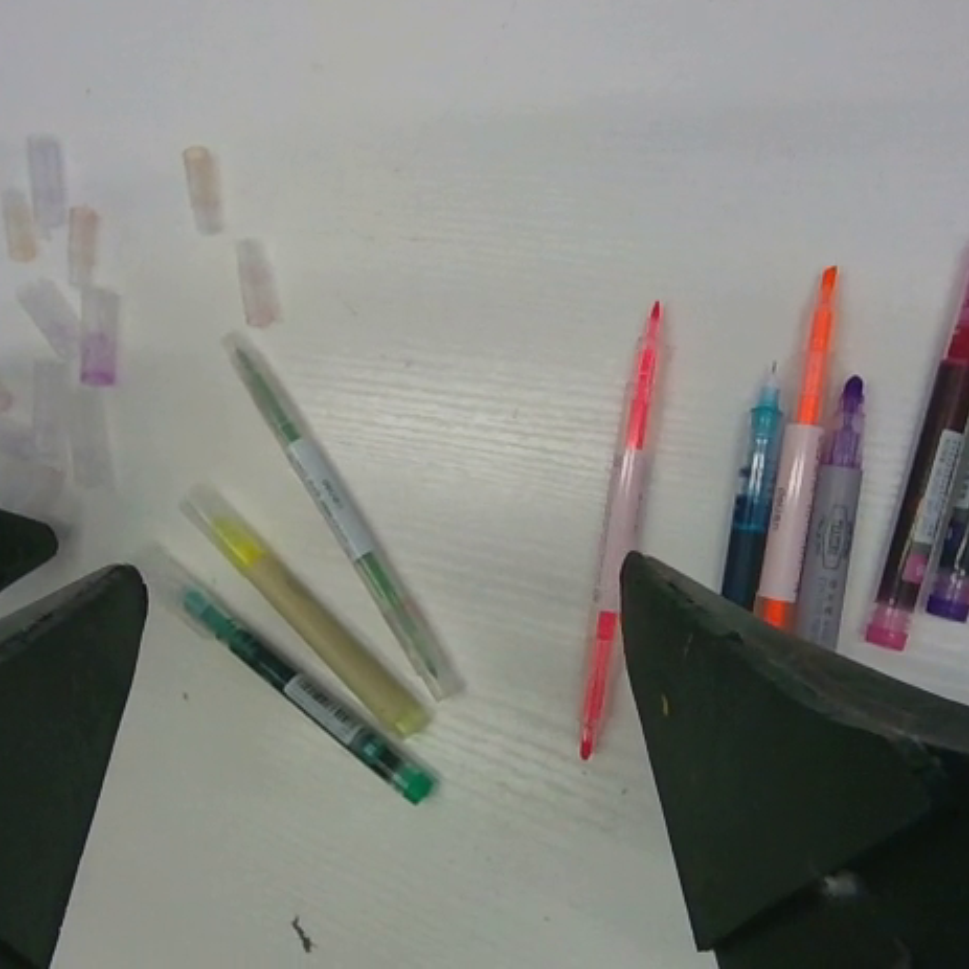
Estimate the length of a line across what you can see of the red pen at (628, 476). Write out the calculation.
Actual size ~ 13.8 cm
Edge pixels: (586, 759), (654, 305)
Size in pixels = sqrt((654 - 586)**2 + (759 - 305)**2) = 459 px
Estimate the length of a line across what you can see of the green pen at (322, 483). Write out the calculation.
Actual size ~ 15.4 cm
Edge pixels: (232, 333), (450, 693)
Size in pixels = sqrt((450 - 232)**2 + (693 - 333)**2) = 421 px
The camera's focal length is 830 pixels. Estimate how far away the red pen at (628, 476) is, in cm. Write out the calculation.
Distance from the camera = focal length * actual size / size in pixels = 830 * 13.8 / 459 = 25.0 cm
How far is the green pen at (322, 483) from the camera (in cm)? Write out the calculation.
Distance from the camera = focal length * actual size / size in pixels = 830 * 15.4 / 421 = 30.4 cm
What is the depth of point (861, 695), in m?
0.085
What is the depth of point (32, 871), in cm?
10.6
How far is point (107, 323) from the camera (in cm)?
34.0
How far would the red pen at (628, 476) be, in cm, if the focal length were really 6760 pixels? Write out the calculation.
Distance from the camera = focal length * actual size / size in pixels = 6760 * 13.8 / 459 = 203.2 cm
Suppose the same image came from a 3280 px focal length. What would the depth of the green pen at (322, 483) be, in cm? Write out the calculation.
Distance from the camera = focal length * actual size / size in pixels = 3280 * 15.4 / 421 = 120.0 cm
